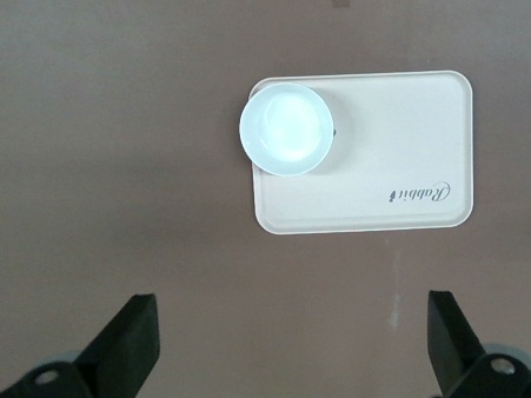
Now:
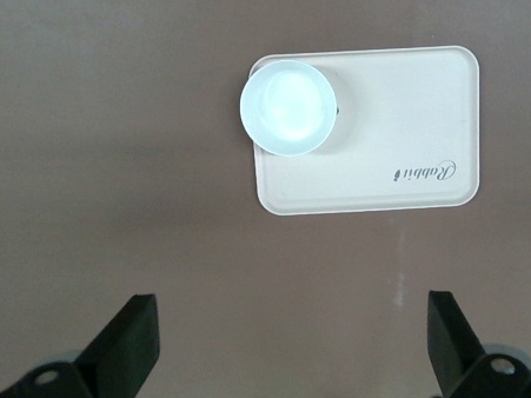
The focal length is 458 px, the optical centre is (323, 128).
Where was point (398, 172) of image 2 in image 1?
[393, 193]
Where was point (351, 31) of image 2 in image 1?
[348, 55]
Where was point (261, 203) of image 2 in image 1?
[259, 222]
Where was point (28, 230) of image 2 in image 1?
[28, 246]
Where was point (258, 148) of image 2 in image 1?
[256, 168]
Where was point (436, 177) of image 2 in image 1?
[430, 198]
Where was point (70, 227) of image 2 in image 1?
[69, 244]
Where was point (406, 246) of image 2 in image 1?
[401, 267]
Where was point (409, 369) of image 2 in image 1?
[403, 390]
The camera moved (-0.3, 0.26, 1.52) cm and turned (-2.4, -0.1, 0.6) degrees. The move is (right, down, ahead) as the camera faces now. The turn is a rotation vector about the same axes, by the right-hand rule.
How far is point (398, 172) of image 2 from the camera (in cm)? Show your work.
Same point in image 1: (393, 193)
Lens distortion: small
Without the rotation = (393, 193) rotated by (2.4, 0.1, -0.6) degrees = (394, 173)
Shift in x = 394 - 398 = -4 px, too small to triangulate
Estimated depth: about 62.8 cm
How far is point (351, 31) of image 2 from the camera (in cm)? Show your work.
Same point in image 1: (348, 55)
Lens distortion: small
Without the rotation = (348, 55) rotated by (2.4, 0.1, -0.6) degrees = (348, 35)
Shift in y = 35 - 31 = 4 px, too small to triangulate
Estimated depth: about 60.0 cm
